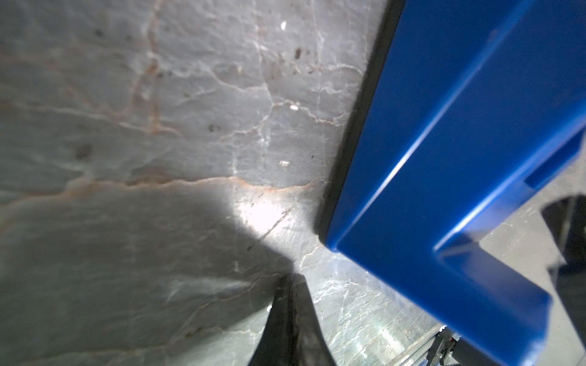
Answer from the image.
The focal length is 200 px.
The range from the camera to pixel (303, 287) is 8.8 cm.
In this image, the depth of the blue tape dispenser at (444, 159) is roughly 6.0 cm.
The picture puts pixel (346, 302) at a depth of 12.8 cm.
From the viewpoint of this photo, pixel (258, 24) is 5.7 cm away.
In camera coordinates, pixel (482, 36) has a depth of 6.0 cm.
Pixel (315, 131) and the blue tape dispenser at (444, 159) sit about 4.2 cm from each other.
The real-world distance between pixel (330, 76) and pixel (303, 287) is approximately 8.0 cm.
